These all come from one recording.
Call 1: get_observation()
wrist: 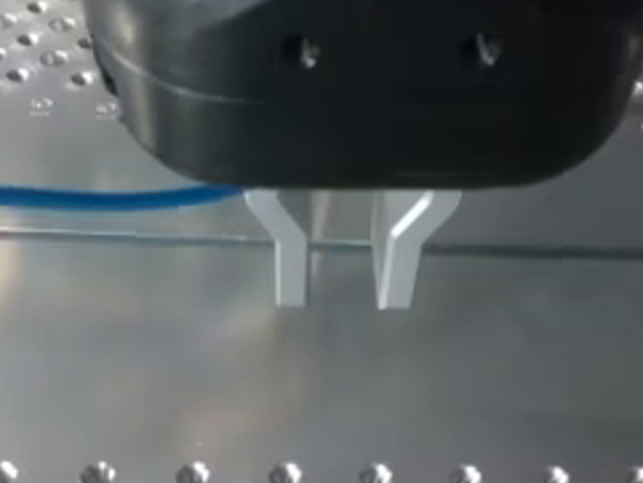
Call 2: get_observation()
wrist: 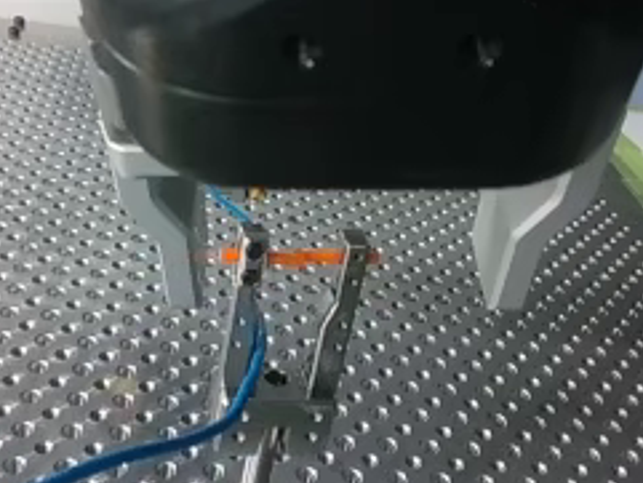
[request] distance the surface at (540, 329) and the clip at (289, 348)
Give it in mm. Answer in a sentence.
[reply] From the surface at (540, 329) to the clip at (289, 348) it is 154 millimetres.
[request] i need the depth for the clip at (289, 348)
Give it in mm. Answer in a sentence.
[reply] The camera is separated from the clip at (289, 348) by 416 millimetres.
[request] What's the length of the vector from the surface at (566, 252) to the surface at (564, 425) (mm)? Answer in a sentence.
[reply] Going straight from the surface at (566, 252) to the surface at (564, 425) covers 186 millimetres.
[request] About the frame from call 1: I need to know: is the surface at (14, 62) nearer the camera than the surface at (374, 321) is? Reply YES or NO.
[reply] NO
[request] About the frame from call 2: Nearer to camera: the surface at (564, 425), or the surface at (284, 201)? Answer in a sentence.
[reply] Of the surface at (564, 425) and the surface at (284, 201), the one in front from the camera's view is the surface at (564, 425).
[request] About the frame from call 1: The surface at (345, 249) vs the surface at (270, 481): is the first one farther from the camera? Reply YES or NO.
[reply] YES
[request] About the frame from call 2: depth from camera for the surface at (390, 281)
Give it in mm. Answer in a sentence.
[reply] The estimated depth of the surface at (390, 281) from the camera is 489 millimetres.
